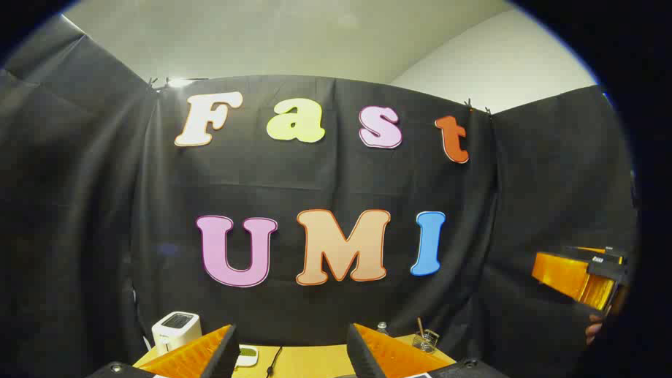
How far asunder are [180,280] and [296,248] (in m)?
0.460

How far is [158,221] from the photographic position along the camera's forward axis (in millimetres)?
667

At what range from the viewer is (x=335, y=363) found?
58.2 cm

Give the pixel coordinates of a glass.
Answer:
(425,339)

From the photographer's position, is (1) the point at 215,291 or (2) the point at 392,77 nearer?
(1) the point at 215,291

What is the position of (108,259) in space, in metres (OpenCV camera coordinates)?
(-0.801, 0.256, 0.496)

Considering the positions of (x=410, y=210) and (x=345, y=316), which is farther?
(x=410, y=210)

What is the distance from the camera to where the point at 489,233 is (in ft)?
2.918

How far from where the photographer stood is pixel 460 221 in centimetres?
89.5

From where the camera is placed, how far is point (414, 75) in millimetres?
1717

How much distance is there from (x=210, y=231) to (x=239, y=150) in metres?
0.343

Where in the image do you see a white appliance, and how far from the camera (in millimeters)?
(176, 330), 448 millimeters

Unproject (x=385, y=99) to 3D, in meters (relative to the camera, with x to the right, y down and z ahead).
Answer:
(0.227, -0.445, 0.939)

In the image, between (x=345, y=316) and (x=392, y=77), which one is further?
(x=392, y=77)

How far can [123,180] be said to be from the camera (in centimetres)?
61.9

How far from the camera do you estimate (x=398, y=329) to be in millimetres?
765

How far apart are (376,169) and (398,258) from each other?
0.378 meters

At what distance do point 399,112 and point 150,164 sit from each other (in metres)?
1.049

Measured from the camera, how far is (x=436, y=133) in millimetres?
953
